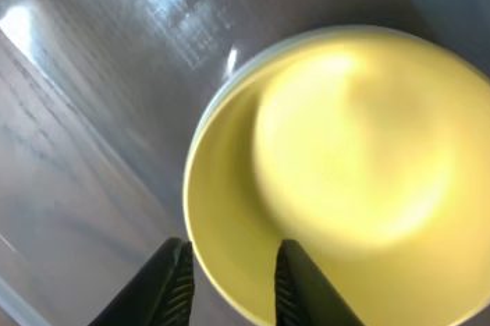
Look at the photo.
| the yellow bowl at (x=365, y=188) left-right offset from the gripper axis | right 6.4 cm |
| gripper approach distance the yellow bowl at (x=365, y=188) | 10.6 cm |
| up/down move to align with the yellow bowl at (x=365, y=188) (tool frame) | down 5.1 cm |
